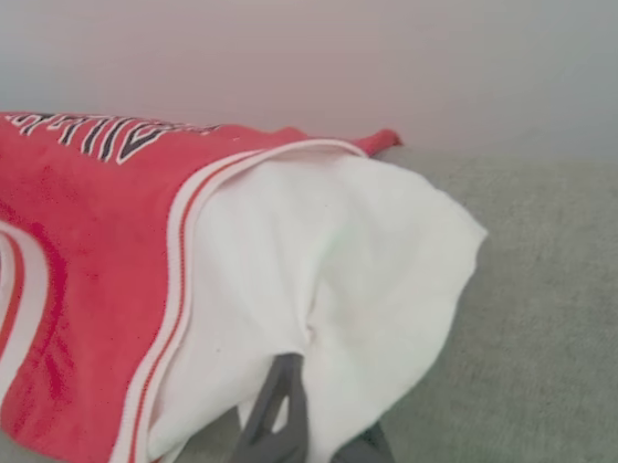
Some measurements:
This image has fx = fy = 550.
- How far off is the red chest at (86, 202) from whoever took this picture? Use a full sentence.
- The estimated depth of the red chest at (86, 202) from the camera is 20.7 cm.
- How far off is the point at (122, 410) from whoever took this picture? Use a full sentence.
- The estimated depth of the point at (122, 410) from the camera is 15.6 cm.
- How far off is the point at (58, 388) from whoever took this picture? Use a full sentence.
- The estimated depth of the point at (58, 388) from the camera is 18.1 cm.
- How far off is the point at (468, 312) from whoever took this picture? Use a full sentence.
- The estimated depth of the point at (468, 312) from the camera is 20.4 cm.
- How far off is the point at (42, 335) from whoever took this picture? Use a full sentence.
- The estimated depth of the point at (42, 335) from the camera is 19.1 cm.
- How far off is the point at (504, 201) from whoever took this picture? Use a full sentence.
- The estimated depth of the point at (504, 201) from the camera is 24.1 cm.
